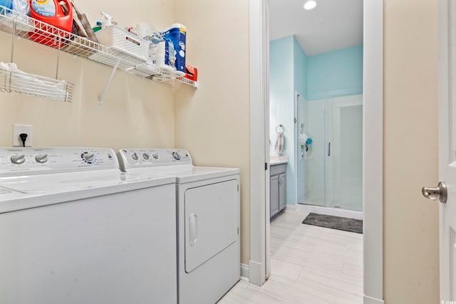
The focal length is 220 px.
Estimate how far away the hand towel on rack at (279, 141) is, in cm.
355.7
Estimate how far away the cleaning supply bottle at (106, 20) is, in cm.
132.2
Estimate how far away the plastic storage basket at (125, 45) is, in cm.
129.1
